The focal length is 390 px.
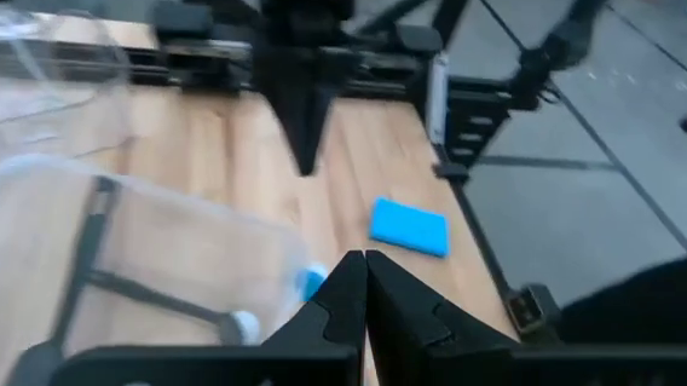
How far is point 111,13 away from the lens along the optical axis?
7.349 ft

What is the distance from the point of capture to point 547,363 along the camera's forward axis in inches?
1.34

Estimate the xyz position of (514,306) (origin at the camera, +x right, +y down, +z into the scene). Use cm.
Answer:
(20.5, 13.7, 47.2)

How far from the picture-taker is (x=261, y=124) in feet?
2.00

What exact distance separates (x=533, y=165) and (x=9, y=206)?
2.27m

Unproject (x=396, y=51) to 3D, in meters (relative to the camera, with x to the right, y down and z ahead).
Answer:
(0.035, -0.095, 0.266)

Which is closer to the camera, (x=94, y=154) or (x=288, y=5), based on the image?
(x=288, y=5)

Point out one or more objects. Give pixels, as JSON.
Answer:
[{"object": "grey brush", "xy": [87, 248]}]

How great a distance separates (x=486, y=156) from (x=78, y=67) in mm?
1935

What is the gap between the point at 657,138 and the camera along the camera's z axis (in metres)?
2.68

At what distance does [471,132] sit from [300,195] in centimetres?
44.2

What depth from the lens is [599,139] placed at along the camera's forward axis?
2505mm

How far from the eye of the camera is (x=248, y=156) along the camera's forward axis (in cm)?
55.9

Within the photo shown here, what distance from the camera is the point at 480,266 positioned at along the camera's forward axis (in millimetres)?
525

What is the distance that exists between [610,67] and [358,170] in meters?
3.58

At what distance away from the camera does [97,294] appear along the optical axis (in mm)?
386

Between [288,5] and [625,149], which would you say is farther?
[625,149]

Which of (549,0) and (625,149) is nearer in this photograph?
(625,149)
